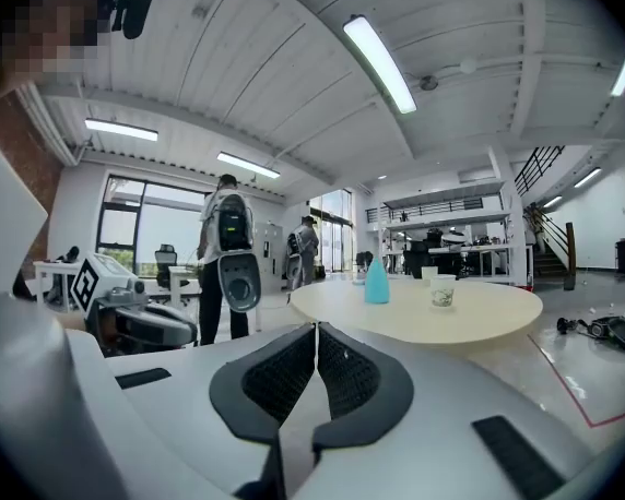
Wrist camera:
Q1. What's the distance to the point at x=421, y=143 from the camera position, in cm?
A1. 227.6 cm

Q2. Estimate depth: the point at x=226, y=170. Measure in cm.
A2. 339.1 cm

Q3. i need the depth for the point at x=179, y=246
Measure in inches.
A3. 133.0 in

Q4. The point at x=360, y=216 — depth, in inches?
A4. 229.7 in

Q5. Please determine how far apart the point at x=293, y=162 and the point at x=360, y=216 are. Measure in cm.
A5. 359.1 cm

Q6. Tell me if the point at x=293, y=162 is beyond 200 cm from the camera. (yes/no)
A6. yes

